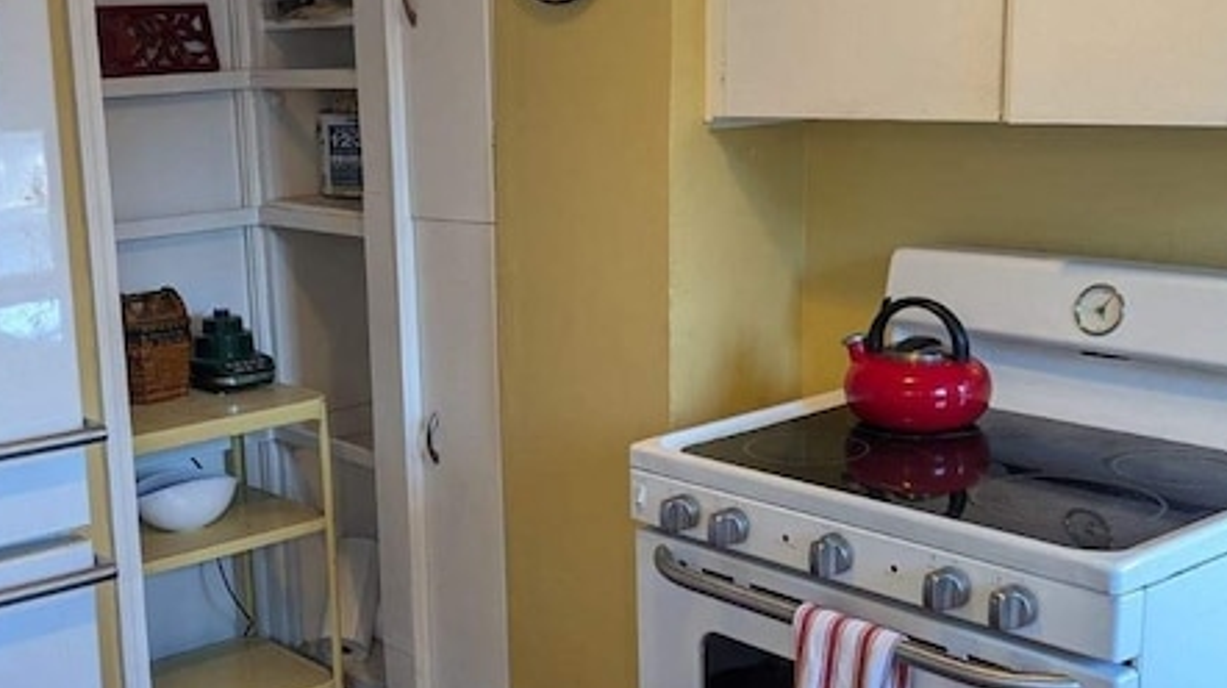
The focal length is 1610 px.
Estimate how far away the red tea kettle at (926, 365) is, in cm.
221.9
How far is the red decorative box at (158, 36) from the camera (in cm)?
331.6
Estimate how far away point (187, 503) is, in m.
3.189
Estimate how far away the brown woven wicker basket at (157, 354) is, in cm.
318.8
